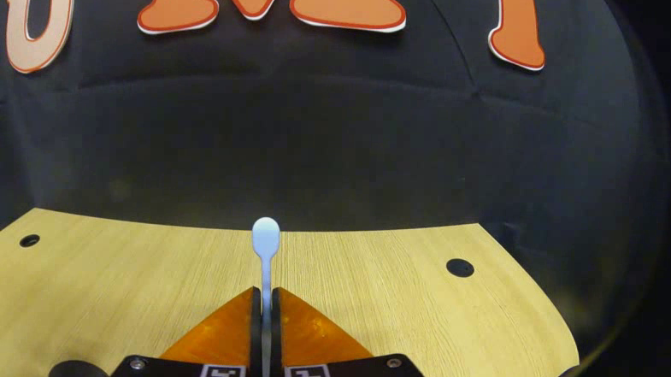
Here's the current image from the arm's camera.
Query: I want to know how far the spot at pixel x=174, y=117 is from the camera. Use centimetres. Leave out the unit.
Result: 33.0
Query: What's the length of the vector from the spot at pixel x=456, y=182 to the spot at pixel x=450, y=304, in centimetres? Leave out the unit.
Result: 23.4
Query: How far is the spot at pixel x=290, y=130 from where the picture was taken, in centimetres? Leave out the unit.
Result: 37.0
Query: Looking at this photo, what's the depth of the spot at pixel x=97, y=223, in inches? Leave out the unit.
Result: 15.4
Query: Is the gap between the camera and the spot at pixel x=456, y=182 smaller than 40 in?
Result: Yes.
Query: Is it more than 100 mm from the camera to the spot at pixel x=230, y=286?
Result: Yes.
